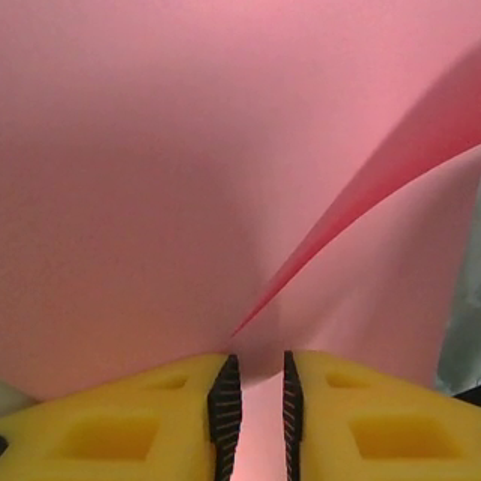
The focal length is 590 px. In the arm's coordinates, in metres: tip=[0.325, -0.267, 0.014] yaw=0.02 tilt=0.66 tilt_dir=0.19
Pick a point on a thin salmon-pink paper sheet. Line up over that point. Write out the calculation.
Thin salmon-pink paper sheet: pixel (157, 80)
Spot straight below the gripper: (248, 372)
Offset right in the picture: about -0.014 m
Offset up in the picture: about 0.049 m
Picture right, in the arm's axes = (cos(yaw), sin(yaw)) = (cos(0.02), sin(0.02)) = (1.000, 0.020)
Picture up, in the arm's axes = (-sin(yaw), cos(yaw)) = (-0.020, 1.000)
Move = offset right * picture right + offset up * picture up = -0.014 * (1.000, 0.020) + 0.049 * (-0.020, 1.000) = (-0.015, 0.049) m
New position = tip + move = (0.325, -0.267) + (-0.015, 0.049) = (0.310, -0.218) m
Distance to move = sqrt((-0.015)^2 + 0.049^2) = 0.051 m
Lined up before moving (within 0.02 m)? 0.051 >= 0.02, so no
